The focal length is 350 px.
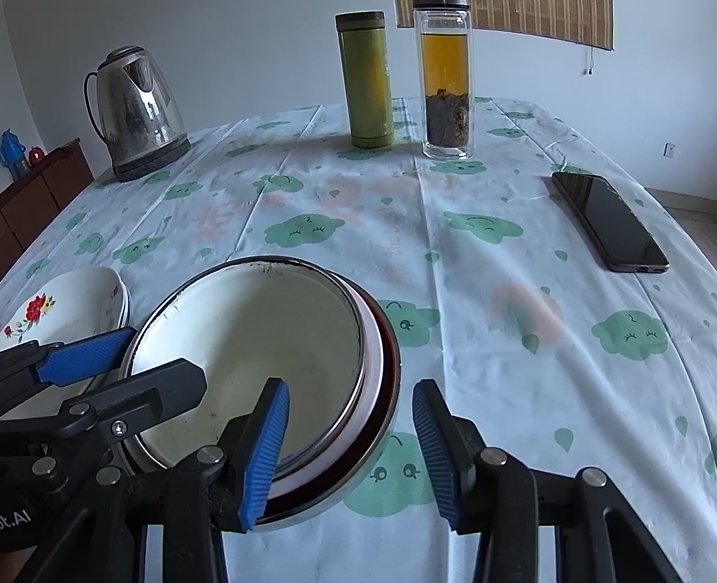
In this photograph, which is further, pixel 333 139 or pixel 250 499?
pixel 333 139

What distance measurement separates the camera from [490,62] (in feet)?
4.507

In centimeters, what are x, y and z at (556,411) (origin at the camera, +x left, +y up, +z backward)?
(-10.8, -6.4, -16.1)

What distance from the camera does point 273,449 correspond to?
0.299 ft

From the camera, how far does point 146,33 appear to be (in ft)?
4.124

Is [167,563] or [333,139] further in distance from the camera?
[333,139]

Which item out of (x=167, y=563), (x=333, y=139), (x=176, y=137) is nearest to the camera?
(x=167, y=563)

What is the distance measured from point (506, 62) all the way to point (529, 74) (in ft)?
0.456

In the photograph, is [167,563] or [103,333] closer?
[167,563]

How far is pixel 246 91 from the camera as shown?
154.4cm

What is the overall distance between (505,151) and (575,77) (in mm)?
1621

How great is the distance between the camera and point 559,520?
61 mm

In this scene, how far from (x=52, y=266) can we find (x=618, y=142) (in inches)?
94.46

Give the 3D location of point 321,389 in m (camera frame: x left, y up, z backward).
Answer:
(0.016, -0.042, -0.145)

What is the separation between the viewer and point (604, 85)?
1308mm

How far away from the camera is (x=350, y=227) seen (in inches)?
11.86

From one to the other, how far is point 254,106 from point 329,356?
1.845 m

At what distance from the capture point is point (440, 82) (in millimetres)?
341

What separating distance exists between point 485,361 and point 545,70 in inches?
73.16

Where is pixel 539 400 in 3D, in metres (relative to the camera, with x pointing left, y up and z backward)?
(-0.099, -0.059, -0.168)

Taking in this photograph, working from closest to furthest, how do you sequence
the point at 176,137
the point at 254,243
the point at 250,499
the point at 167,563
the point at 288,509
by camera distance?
the point at 167,563 → the point at 250,499 → the point at 288,509 → the point at 254,243 → the point at 176,137

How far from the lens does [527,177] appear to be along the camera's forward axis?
348 mm

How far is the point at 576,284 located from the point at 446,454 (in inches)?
8.25
